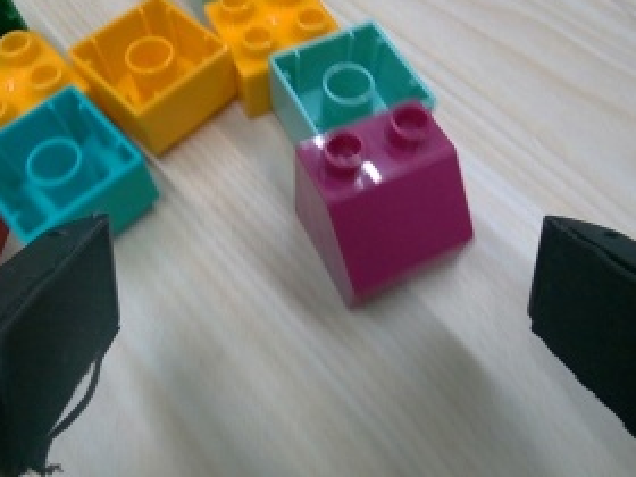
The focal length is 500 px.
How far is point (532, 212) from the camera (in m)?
0.130
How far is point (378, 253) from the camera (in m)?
0.105
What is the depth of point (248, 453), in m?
0.104
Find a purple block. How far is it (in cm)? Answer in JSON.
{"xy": [380, 191], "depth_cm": 10.1}
